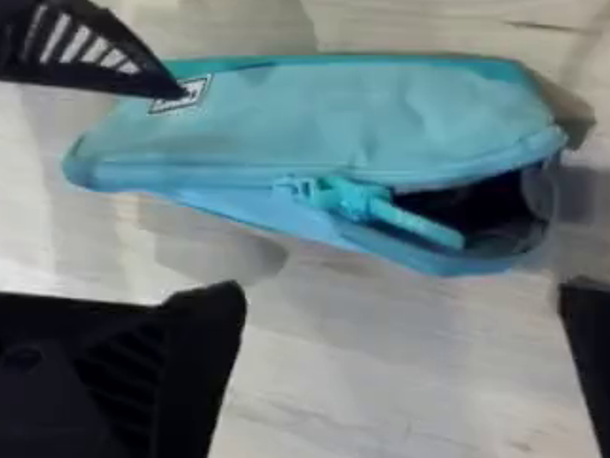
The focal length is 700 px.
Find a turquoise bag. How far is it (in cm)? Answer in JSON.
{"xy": [375, 154], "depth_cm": 26.2}
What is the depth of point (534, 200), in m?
0.280
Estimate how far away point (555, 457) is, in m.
0.360
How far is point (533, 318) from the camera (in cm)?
34.6
